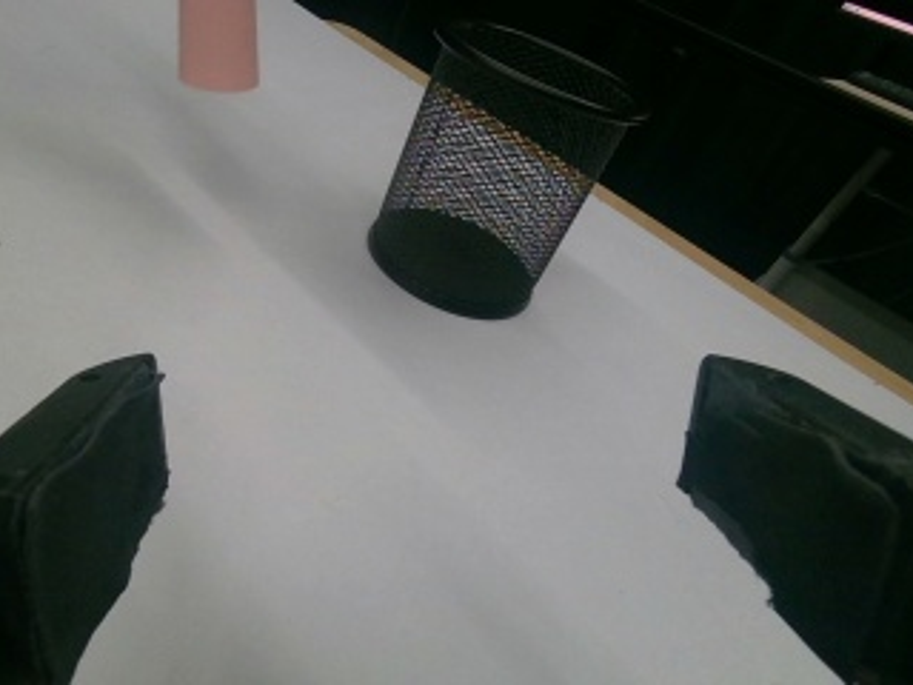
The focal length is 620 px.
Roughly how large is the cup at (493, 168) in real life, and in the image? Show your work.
Physical size ≈ 12.7 cm
Endpoints: (428, 301), (555, 46)
Size in the image = √((555 − 428)² + (301 − 46)²) = 285 px
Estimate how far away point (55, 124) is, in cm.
28.6
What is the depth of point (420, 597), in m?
0.16
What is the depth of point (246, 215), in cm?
27.8
